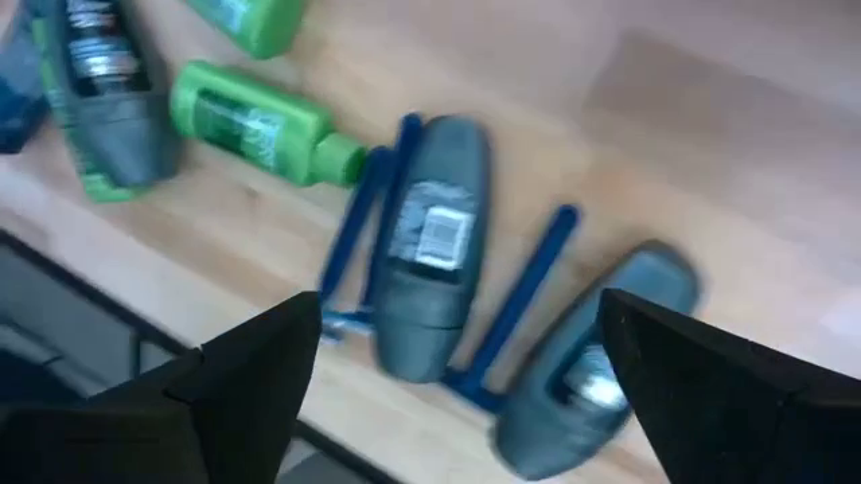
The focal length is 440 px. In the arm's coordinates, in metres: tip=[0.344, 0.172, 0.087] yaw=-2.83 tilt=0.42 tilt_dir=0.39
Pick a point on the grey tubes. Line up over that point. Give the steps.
Grey tubes: pixel (429, 256)
Where the gripper would land: (541, 208)
Offset right in the image ≈ -0.036 m
Offset up in the image ≈ -0.014 m
Image right, in the arm's axes = (cos(yaw), sin(yaw)) = (cos(-2.83), sin(-2.83)) = (-0.952, -0.307)
Image up, in the arm's axes = (-sin(yaw), cos(yaw)) = (0.307, -0.952)
Move = offset right · image right + offset up · image up = -0.036 · (-0.952, -0.307) + (-0.014) · (0.307, -0.952) = (0.030, 0.024) m
New position = tip + move = (0.344, 0.172) + (0.030, 0.024) = (0.374, 0.196) m
Length of the move = √(0.030² + 0.024²) = 0.038 m
Lined up before the move (within 0.02 m)? 0.038 ≥ 0.02, so no
